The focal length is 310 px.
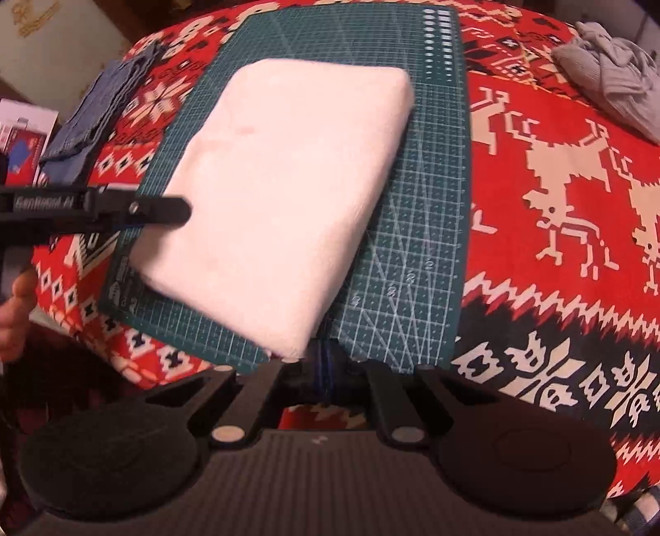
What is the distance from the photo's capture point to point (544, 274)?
0.550ft

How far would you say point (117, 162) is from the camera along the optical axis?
30.6cm

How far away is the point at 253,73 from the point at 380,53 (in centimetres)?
14.0

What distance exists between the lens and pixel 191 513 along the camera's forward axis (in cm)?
3.4

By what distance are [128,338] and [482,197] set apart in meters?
0.309

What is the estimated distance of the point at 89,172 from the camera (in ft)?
1.037

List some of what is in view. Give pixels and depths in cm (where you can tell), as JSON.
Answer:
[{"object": "crumpled grey garment", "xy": [611, 70]}, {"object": "red patterned cloth", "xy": [557, 198], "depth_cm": 17.6}]

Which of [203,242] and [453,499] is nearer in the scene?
[453,499]

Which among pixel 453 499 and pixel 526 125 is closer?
pixel 453 499

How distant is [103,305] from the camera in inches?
9.79

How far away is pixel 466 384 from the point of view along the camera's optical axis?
0.076 metres

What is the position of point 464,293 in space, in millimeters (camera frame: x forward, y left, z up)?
(179, -91, -13)

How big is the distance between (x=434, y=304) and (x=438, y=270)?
22mm

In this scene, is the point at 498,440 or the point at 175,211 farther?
the point at 175,211

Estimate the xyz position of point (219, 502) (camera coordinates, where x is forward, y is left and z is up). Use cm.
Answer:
(3.8, 1.7, -3.8)

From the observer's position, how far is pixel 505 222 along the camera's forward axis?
0.184 meters

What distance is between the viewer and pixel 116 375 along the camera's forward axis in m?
0.225

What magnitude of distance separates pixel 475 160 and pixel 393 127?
0.072 m
